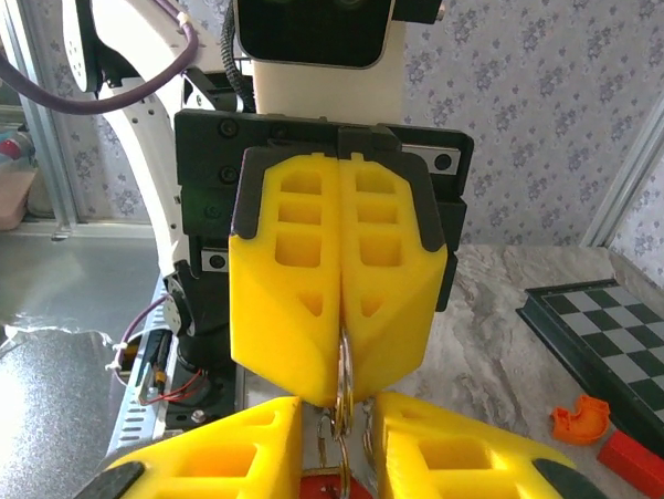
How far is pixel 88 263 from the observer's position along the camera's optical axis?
2.107 feet

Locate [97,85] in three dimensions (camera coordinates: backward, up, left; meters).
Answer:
(-0.406, 0.155, 0.221)

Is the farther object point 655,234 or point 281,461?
point 655,234

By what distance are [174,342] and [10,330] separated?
0.639 feet

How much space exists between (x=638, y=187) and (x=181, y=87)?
2.879 feet

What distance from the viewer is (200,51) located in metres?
0.32

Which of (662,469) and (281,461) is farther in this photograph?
(662,469)

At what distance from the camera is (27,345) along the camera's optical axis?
506 mm

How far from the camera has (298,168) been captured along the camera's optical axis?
116 mm

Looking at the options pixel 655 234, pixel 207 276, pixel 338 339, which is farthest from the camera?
pixel 655 234

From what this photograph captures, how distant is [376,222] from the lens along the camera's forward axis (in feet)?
0.37

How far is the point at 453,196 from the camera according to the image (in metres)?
0.16

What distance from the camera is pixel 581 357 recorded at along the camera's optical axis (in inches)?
21.67

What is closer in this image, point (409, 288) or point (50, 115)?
point (409, 288)

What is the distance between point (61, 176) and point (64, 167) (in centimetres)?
1.5

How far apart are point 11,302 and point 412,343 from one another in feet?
2.08

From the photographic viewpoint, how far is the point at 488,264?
29.96 inches

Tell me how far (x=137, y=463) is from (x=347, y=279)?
0.165 ft

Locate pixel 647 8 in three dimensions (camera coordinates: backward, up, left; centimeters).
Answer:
(-66.5, 37.4, -49.1)

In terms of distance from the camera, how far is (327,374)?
0.08 meters

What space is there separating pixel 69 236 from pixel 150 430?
404mm

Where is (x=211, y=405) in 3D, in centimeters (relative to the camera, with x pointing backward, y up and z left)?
(-46.5, -16.9, 13.0)

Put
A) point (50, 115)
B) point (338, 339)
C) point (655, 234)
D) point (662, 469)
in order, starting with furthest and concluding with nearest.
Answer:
point (655, 234) → point (50, 115) → point (662, 469) → point (338, 339)
